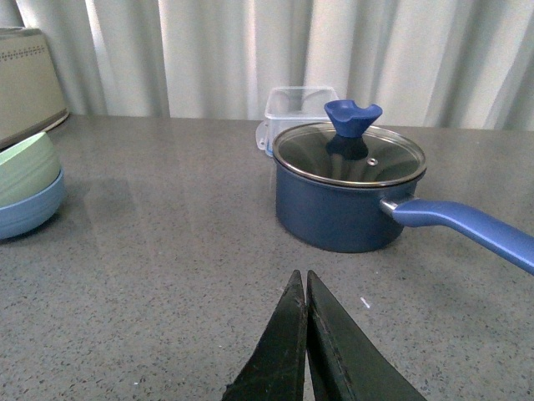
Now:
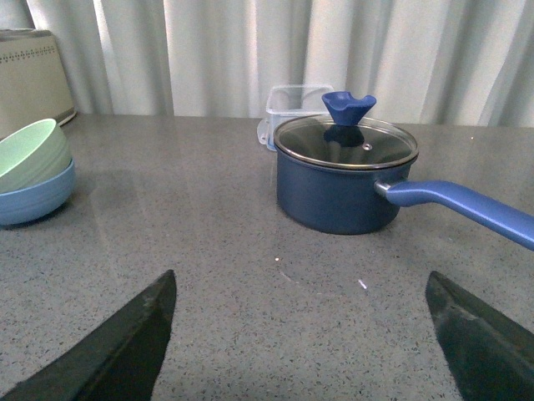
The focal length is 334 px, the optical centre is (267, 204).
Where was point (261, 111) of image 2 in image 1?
[260, 112]
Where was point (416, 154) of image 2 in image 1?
[424, 170]
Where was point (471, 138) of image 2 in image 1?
[477, 143]
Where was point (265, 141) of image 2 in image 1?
[264, 146]
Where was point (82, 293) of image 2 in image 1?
[67, 321]
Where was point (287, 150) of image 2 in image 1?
[287, 165]
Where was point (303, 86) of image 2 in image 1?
[303, 87]
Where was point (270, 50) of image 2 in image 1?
[270, 50]
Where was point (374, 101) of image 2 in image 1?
[379, 112]
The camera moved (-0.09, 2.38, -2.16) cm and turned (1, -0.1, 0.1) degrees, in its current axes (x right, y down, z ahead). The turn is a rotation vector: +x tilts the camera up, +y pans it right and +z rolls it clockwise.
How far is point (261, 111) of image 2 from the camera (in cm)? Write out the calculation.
Same point in image 1: (260, 112)
Lens distortion: small
Corrected for the turn = (260, 112) rotated by (-1, 0.1, -0.1) degrees = (260, 118)
Shift in y = 118 - 111 = 7 px, too small to triangulate
Depth: about 76.7 cm
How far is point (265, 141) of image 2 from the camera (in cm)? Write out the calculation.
Same point in image 1: (264, 146)
Lens distortion: small
Corrected for the turn = (264, 146) rotated by (-1, 0.1, -0.1) degrees = (264, 152)
Shift in y = 152 - 141 = 11 px
Pixels from centre = 152 - 204 = -52 px
Depth = (focal length * move down - pixels from centre * move ahead) / shift = (334 * 2.38 - (-52) * (-2.16)) / 11 = (794.92 - 112.32) / 11 = 682.6 / 11 = 62.1 cm
